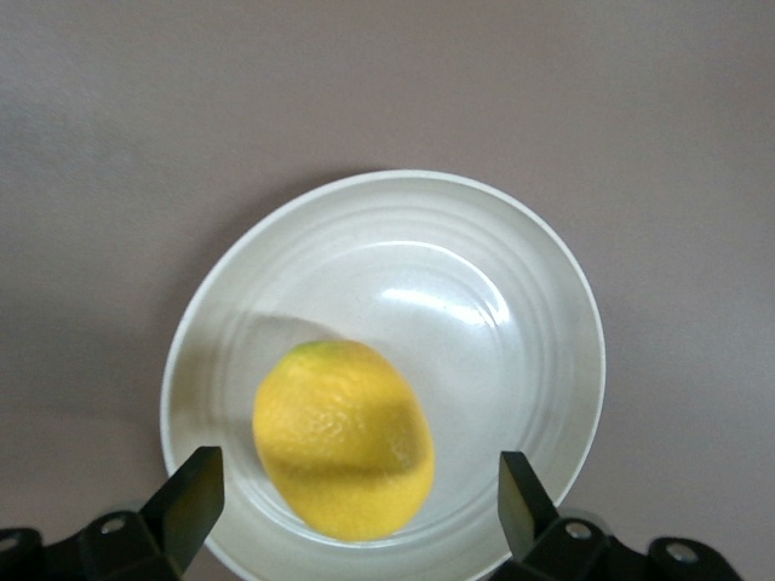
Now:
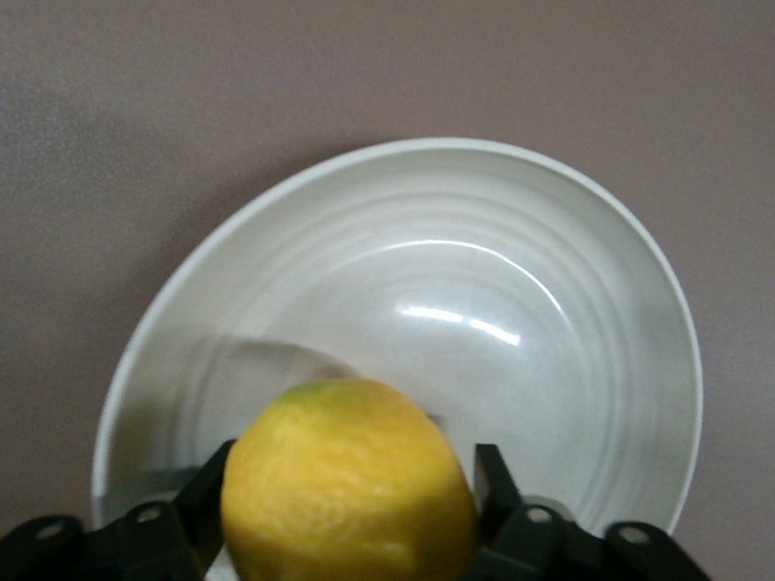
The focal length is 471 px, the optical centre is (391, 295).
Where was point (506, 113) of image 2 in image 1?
[456, 142]
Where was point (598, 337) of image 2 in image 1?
[529, 313]
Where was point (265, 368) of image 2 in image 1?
[275, 335]
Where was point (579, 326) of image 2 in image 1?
[513, 304]
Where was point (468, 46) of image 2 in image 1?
[425, 93]
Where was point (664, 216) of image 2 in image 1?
[587, 218]
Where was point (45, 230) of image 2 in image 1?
[121, 237]
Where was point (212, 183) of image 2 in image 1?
[235, 201]
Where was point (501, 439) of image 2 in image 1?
[454, 391]
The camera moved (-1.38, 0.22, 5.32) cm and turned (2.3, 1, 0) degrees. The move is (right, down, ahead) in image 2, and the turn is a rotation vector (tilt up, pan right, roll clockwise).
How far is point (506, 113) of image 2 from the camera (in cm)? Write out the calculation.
Same point in image 1: (456, 142)
Lens distortion: small
Corrected for the turn = (456, 142) rotated by (-2.3, -1, 0) degrees = (447, 163)
Parallax in x = 447 - 506 = -59 px
Pixels from centre = 447 - 391 = 56 px
Depth = (focal length × move right - pixels from centre × move ahead) / parallax = (471 × (-1.38) - 56 × 5.32) / (-59) = (-649.98 - 297.92) / (-59) = -947.9 / (-59) = 16.1 cm
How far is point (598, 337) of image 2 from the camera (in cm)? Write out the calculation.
Same point in image 1: (529, 313)
Lens distortion: small
Corrected for the turn = (529, 313) rotated by (-2.3, -1, 0) degrees = (520, 332)
Parallax in x = 520 - 598 = -78 px
Pixels from centre = 520 - 391 = 129 px
Depth = (focal length × move right - pixels from centre × move ahead) / parallax = (471 × (-1.38) - 129 × 5.32) / (-78) = (-649.98 - 686.28) / (-78) = -1336.26 / (-78) = 17.1 cm
